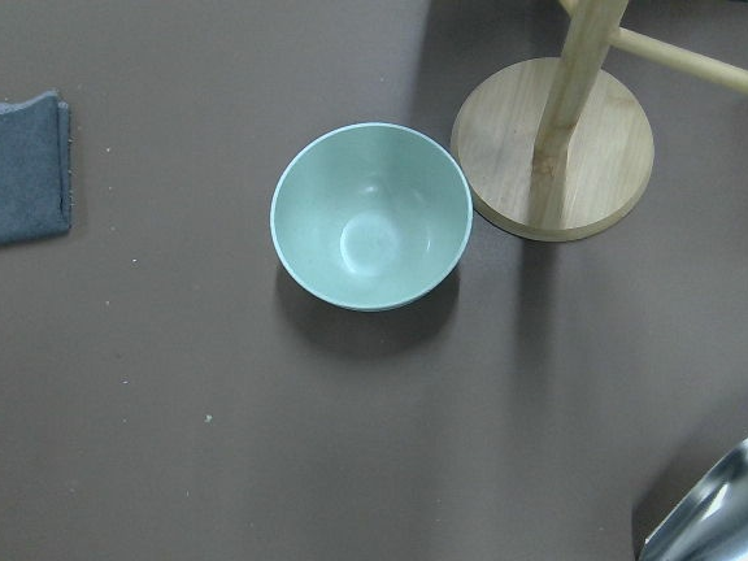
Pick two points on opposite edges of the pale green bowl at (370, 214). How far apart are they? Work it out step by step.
Physical span ≈ 13.3 cm
Opposite edges: (269, 216), (473, 216)
Span in the image = 473 − 269 = 204 px
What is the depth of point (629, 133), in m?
0.446
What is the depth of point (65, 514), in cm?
41.1
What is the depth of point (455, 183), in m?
0.399
